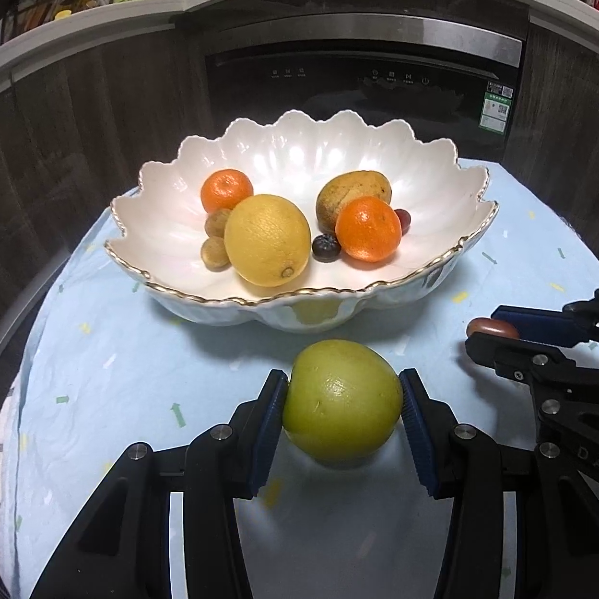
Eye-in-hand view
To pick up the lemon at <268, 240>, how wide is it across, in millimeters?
About 53 mm across.
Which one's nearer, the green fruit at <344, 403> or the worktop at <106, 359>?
The green fruit, by the look of it.
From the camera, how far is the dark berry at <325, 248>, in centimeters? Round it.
It's 20 cm away.
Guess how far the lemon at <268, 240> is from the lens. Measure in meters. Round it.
It's about 0.16 m away.
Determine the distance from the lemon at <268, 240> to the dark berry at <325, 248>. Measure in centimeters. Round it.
Estimated: 5 cm.
